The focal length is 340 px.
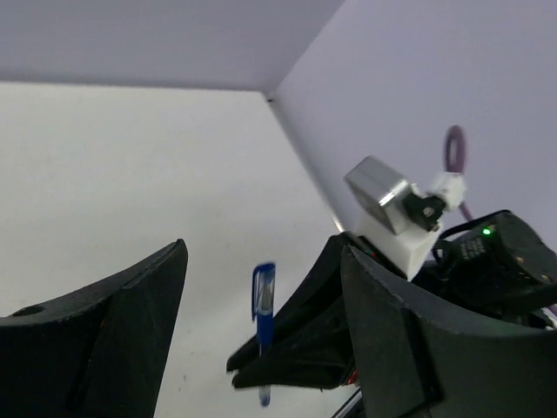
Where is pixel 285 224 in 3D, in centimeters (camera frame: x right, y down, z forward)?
(1.8, 2.7, 72.3)

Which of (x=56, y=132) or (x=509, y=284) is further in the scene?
(x=56, y=132)

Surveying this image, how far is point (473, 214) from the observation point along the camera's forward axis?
658 mm

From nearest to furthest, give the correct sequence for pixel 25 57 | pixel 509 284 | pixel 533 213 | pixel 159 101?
pixel 509 284 → pixel 25 57 → pixel 533 213 → pixel 159 101

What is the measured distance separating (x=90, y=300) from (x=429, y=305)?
8.4 centimetres

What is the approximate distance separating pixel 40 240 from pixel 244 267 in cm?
31.3

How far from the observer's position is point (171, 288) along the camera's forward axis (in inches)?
4.99

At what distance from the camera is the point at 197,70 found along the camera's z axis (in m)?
0.719

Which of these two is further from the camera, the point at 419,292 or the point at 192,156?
the point at 192,156

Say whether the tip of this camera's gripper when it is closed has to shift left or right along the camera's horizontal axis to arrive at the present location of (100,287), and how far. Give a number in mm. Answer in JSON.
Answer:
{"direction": "left", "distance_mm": 42}

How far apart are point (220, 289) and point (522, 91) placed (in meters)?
0.604

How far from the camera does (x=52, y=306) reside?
78 millimetres

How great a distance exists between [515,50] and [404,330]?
675 millimetres

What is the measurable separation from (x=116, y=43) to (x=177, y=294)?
57.9 cm

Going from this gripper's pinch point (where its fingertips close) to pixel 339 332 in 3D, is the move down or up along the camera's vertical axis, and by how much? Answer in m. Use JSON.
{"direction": "down", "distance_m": 0.062}

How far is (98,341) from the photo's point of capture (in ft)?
0.253

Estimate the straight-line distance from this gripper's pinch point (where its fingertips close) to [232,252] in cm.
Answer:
47.5

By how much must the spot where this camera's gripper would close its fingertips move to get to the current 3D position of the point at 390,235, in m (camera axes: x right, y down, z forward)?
(0.082, -0.001, 0.078)

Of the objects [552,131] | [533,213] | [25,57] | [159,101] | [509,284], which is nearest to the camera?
[509,284]

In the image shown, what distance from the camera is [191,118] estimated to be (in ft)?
2.320

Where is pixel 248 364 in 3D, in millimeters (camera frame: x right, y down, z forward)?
(-19, 103, 229)

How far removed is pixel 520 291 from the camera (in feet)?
0.748

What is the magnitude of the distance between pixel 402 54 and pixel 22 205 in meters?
0.713

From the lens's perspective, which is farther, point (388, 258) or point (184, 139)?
point (184, 139)

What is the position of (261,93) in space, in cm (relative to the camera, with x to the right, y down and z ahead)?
(-4.1, -30.9, 89.4)

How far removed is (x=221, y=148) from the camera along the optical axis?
2.355 feet

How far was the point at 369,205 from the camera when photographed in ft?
0.735
